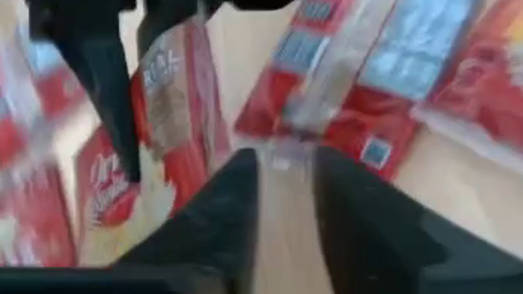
gap fingertips the red popcorn bag @ x=379, y=21 - 19.5 centimeters.
